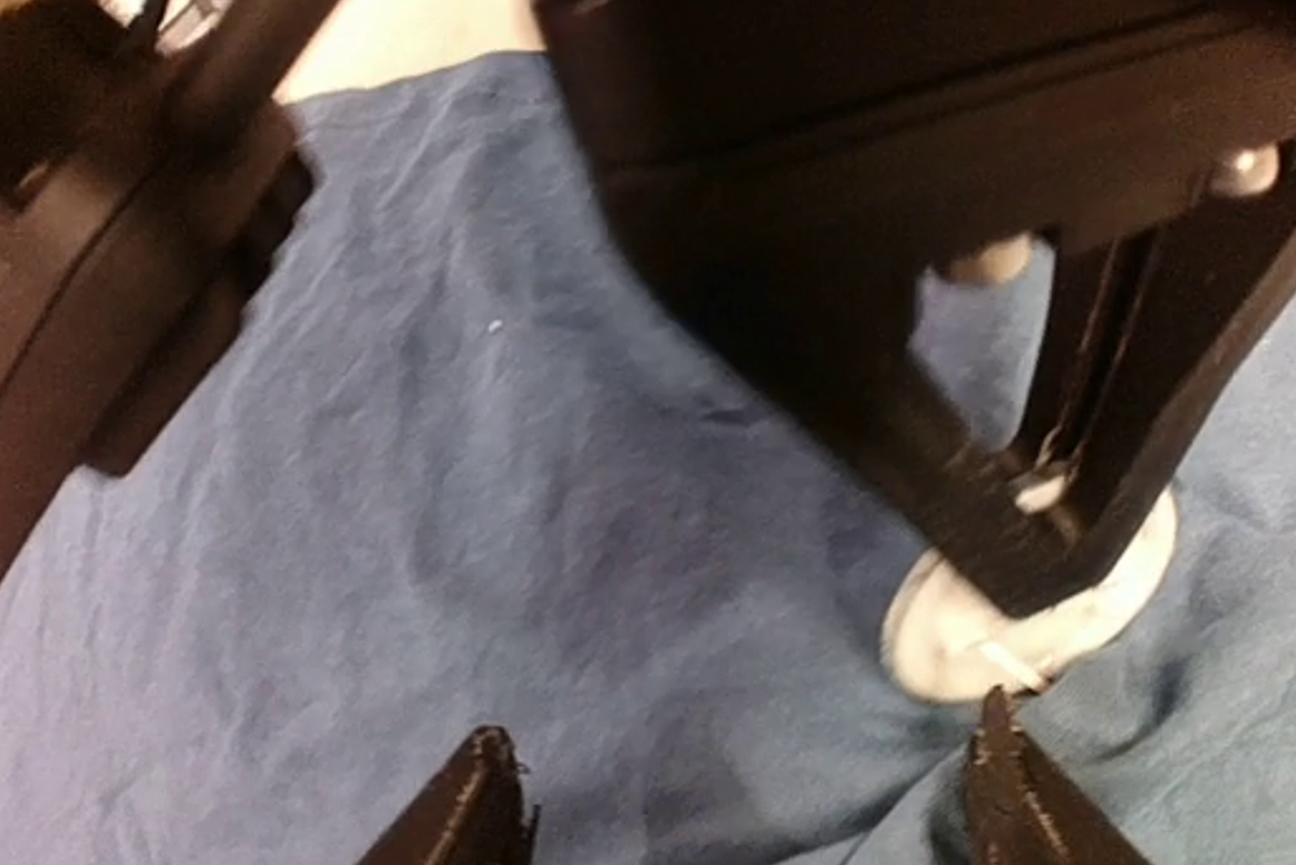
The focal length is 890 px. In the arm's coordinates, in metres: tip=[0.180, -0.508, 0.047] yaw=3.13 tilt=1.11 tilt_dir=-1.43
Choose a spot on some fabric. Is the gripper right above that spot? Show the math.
Fabric: at (462, 498)
Where the gripper would land: (808, 790)
Offset right in the image ~ -0.066 m
Offset up in the image ~ 0.058 m
Image right, in the arm's axes = (cos(yaw), sin(yaw)) = (cos(3.13), sin(3.13)) = (-1.000, 0.012)
Image up, in the arm's axes = (-sin(yaw), cos(yaw)) = (-0.012, -1.000)
Move = offset right * image right + offset up * image up = -0.066 * (-1.000, 0.012) + 0.058 * (-0.012, -1.000) = (0.065, -0.059) m
Goal = tip + move = (0.180, -0.508) + (0.065, -0.059) = (0.245, -0.567) m
Length of the move = sqrt(0.065**2 + (-0.059)**2) = 0.088 m
Lined up (within 0.02 m)? 0.088 >= 0.02, so no
